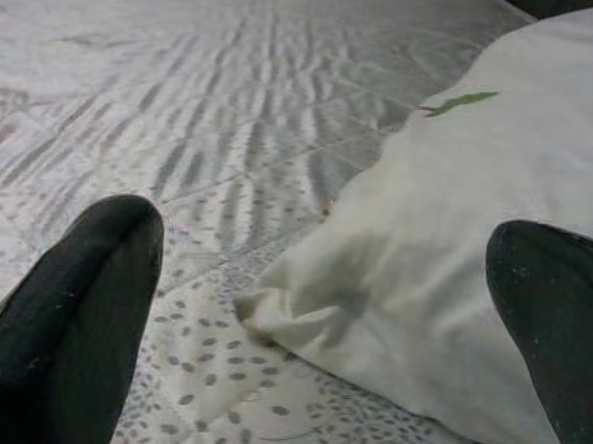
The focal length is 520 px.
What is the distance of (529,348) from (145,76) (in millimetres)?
733

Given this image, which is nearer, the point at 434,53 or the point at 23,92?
the point at 23,92

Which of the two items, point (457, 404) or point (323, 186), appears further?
point (323, 186)

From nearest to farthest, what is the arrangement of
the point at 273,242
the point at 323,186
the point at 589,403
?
1. the point at 589,403
2. the point at 273,242
3. the point at 323,186

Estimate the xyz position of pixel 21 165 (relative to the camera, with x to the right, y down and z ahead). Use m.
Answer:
(-0.271, -0.056, 0.508)

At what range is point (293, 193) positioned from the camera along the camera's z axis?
1.584 feet

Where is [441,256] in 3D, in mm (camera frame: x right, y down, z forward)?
(68, 16, 247)

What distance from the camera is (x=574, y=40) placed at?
355 millimetres

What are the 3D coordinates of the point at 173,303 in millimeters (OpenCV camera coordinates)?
(-83, 55, 351)

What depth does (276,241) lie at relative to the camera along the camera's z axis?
41.9cm

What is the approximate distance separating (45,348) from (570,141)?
0.262m

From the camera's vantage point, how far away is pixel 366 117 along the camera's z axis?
2.134 feet

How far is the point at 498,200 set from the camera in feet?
0.805

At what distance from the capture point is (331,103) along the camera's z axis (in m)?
0.682

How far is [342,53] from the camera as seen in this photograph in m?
0.879

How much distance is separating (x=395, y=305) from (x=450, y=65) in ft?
2.256

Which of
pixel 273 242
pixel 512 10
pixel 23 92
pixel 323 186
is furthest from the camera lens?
pixel 512 10

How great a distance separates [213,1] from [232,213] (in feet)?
2.992

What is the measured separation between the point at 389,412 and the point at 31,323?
0.847 ft

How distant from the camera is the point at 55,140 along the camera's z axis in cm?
55.7

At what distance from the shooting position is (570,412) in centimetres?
7.9

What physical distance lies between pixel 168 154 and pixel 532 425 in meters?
0.418

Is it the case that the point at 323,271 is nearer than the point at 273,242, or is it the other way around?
the point at 323,271
